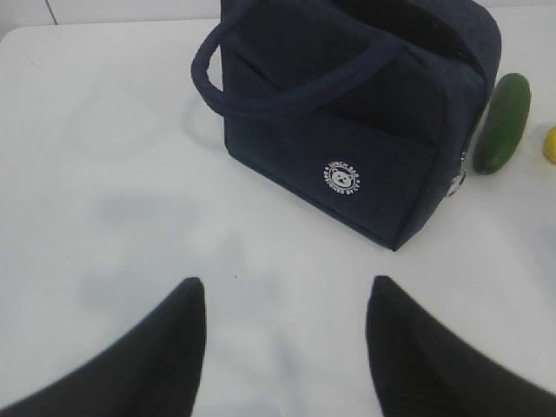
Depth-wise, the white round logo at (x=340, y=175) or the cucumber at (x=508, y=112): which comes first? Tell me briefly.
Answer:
Looks like the white round logo.
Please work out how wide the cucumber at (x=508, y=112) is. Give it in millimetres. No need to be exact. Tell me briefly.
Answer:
roughly 38 millimetres
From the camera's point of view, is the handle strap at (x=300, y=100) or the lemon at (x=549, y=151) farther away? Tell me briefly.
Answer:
The lemon, by depth.
